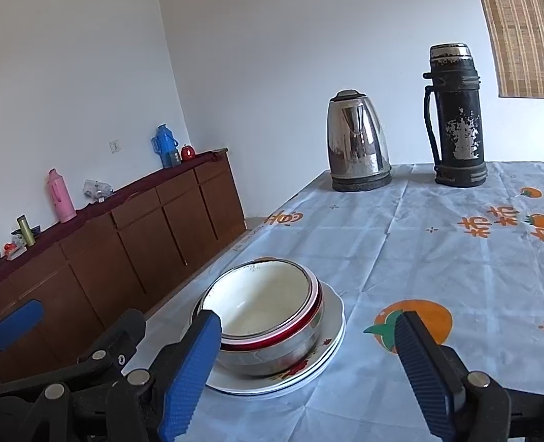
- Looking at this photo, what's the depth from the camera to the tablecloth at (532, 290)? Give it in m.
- 0.273 m.
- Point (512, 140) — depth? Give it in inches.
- 56.9 in.
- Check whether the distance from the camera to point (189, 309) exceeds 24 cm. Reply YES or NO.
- YES.
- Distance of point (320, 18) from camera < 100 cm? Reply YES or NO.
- NO.
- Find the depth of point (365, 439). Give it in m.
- 0.197 m.
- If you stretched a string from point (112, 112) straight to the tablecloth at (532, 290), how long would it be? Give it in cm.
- 270.0 cm.
